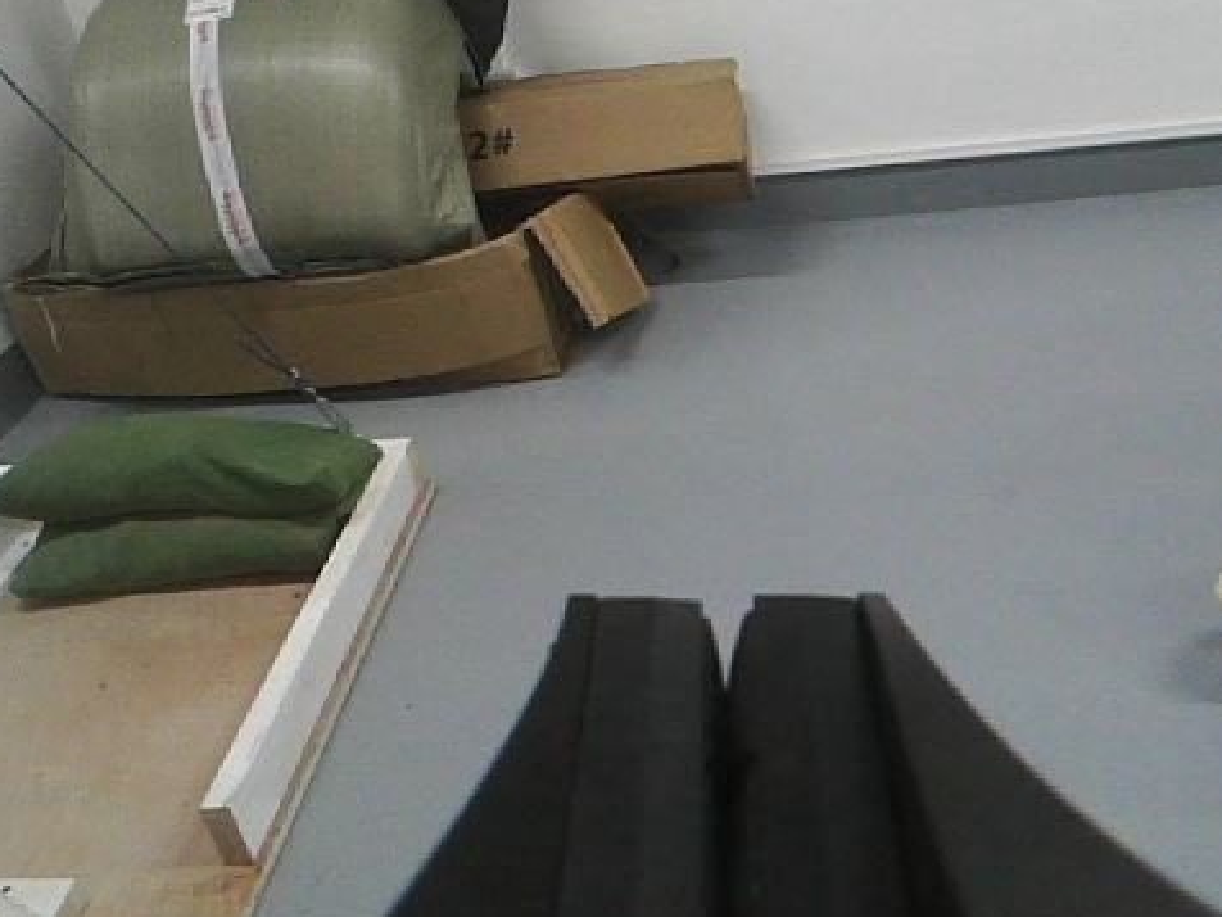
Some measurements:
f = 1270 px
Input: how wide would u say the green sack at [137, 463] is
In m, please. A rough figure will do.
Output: 0.13
